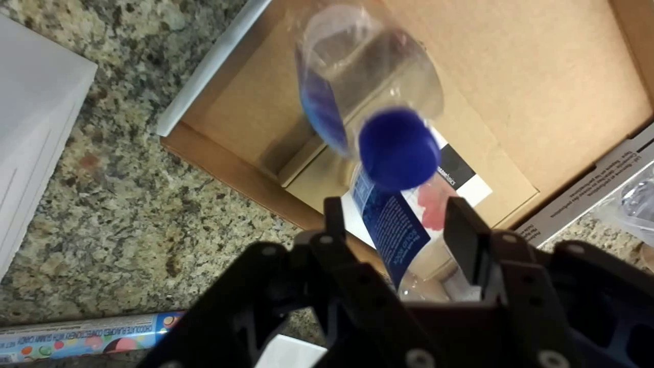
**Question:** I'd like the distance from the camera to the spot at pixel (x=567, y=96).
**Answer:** 14.5 inches

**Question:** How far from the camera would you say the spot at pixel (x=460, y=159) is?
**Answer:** 13.9 inches

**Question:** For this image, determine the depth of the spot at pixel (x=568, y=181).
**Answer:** 17.4 inches

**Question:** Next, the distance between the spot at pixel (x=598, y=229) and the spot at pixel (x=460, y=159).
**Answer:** 11.9 inches

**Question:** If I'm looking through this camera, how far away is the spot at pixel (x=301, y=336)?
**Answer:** 18.1 inches

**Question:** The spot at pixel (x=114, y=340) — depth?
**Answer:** 15.2 inches

